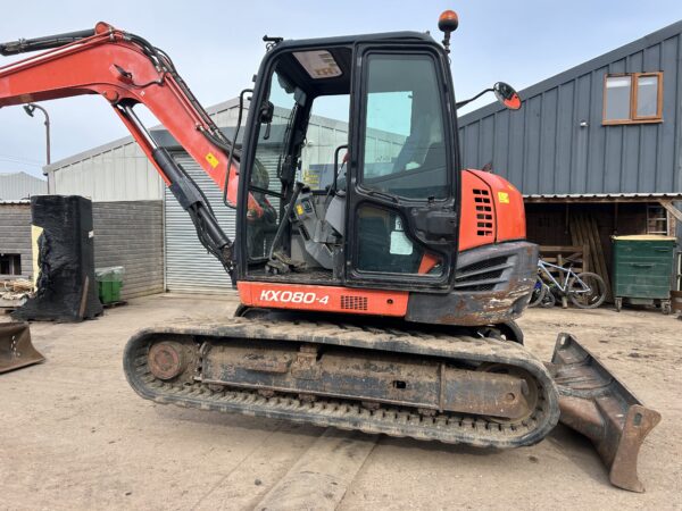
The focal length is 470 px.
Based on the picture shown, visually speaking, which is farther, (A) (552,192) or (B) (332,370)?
(A) (552,192)

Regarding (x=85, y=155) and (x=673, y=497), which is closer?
(x=673, y=497)

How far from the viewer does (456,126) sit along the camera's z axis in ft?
10.3

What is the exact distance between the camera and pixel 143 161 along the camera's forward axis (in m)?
11.9

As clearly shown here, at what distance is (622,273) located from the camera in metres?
9.67

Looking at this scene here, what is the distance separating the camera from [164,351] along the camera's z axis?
3477mm

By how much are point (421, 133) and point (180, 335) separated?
2303 millimetres

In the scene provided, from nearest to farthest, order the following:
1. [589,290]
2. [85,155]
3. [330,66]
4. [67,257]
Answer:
1. [330,66]
2. [67,257]
3. [589,290]
4. [85,155]

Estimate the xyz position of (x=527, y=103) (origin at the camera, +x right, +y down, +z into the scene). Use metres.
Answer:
(4.60, -3.73, 11.49)

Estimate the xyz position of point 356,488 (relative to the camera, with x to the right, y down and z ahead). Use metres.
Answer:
(0.10, 1.49, 2.99)

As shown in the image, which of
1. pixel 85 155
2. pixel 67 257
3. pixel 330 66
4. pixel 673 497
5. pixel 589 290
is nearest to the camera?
pixel 673 497

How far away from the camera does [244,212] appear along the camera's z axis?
3531mm

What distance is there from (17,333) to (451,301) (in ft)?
17.5

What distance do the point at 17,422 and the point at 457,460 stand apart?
365cm

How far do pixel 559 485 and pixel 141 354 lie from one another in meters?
3.08

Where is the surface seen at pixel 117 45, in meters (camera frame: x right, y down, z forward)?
(-2.15, -2.01, 4.49)

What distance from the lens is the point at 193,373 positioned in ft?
11.5

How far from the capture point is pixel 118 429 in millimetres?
3850

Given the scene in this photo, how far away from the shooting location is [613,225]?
36.6 ft

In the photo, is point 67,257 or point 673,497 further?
point 67,257

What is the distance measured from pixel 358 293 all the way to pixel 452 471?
139 cm

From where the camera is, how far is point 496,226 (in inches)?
131

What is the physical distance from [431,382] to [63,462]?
2.65 metres
